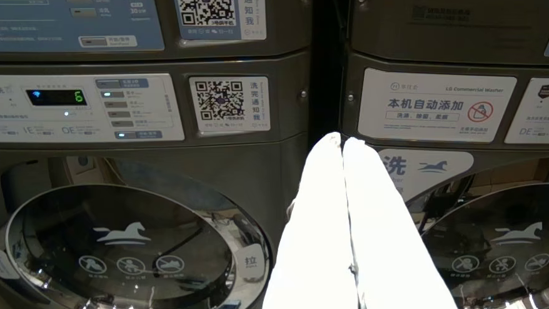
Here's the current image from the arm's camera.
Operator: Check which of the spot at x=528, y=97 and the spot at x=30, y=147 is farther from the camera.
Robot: the spot at x=30, y=147
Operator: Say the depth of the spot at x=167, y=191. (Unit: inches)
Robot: 26.2 in
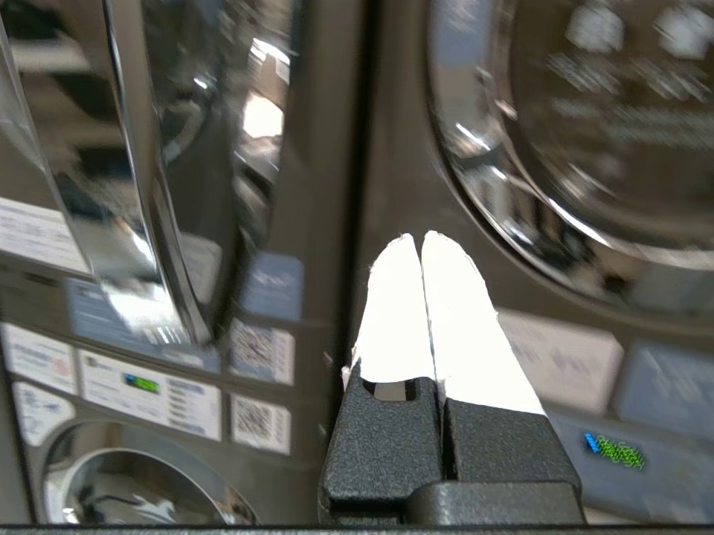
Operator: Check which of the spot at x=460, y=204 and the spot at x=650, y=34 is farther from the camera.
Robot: the spot at x=460, y=204
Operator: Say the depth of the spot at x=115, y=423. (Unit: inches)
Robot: 35.0 in
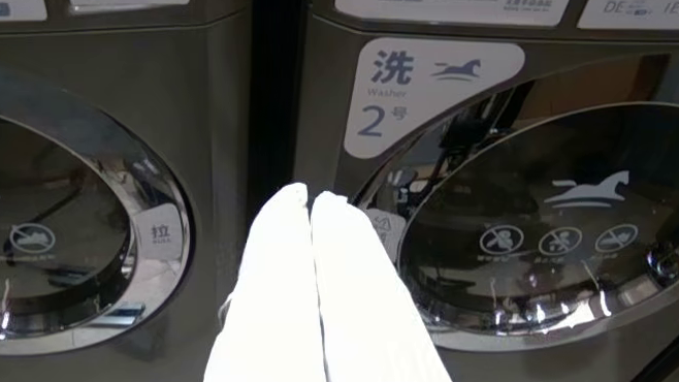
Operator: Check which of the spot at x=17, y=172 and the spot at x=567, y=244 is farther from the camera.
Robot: the spot at x=567, y=244
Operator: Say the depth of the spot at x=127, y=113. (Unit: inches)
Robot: 25.7 in
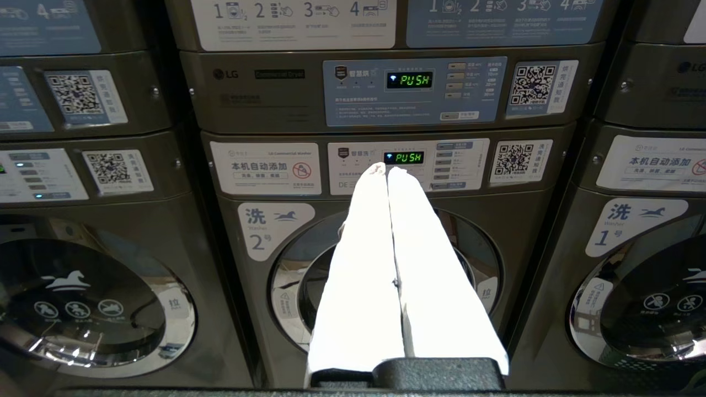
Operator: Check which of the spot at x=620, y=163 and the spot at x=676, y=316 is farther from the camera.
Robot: the spot at x=676, y=316
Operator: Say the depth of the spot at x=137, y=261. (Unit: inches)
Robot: 30.2 in
